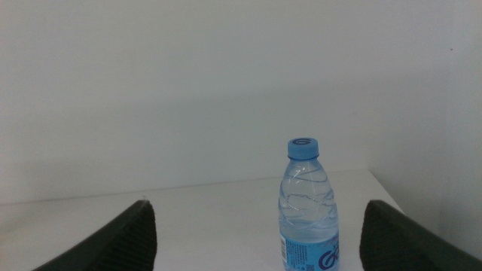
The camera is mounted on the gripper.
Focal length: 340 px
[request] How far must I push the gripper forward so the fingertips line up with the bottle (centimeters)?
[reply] 20.7 centimetres
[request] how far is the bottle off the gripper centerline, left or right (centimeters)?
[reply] right 6.3 centimetres
